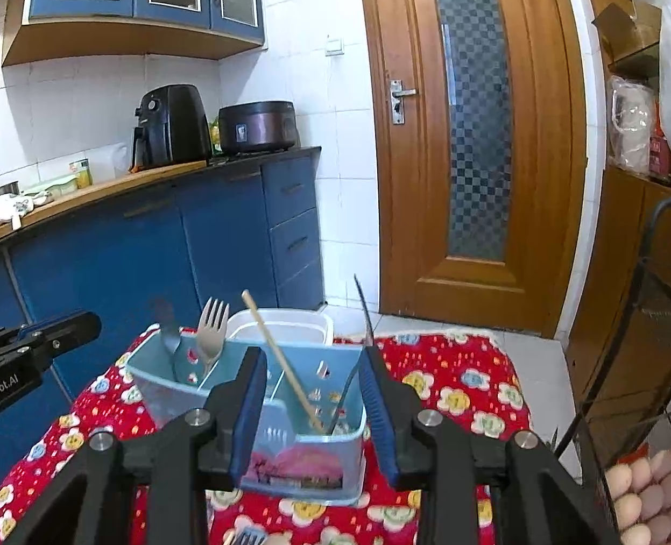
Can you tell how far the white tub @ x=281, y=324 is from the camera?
Approximately 16 inches.
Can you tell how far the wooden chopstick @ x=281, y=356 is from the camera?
Approximately 10 inches.
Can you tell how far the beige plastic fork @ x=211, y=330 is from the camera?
Approximately 10 inches.
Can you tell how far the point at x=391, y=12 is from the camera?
Approximately 39 inches.
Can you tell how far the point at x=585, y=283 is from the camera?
Approximately 40 inches.
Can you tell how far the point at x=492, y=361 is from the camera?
Approximately 15 inches.
